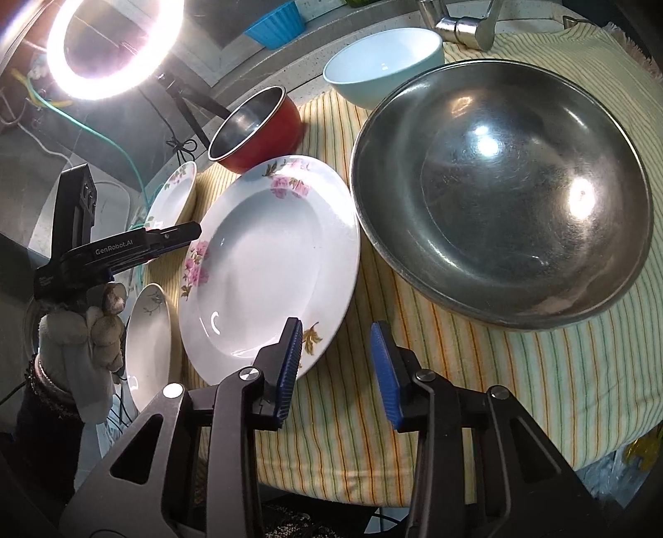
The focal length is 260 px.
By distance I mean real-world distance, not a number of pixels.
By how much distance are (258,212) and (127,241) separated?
0.12 metres

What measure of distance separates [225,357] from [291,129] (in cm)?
22.5

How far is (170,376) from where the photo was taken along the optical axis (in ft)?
0.69

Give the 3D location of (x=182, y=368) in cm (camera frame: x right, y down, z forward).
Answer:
(-16.1, 11.4, 22.8)

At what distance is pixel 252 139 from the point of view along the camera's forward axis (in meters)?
0.21

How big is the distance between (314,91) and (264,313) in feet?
1.18

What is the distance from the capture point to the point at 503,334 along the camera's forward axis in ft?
0.37

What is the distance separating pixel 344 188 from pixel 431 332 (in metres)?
0.11

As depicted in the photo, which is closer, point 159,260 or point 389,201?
point 389,201

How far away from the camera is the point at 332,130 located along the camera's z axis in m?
0.23

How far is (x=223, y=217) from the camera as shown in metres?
0.24

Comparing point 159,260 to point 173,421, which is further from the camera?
point 159,260

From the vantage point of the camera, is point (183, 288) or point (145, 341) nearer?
point (183, 288)

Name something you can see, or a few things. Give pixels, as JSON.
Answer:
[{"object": "steel bowl", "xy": [502, 198]}]

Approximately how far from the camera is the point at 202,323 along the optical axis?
8.51 inches

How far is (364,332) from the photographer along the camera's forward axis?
0.502 ft

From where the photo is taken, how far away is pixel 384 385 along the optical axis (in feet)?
0.26

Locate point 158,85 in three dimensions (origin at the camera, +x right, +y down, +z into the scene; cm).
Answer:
(-33.4, -35.3, 31.9)
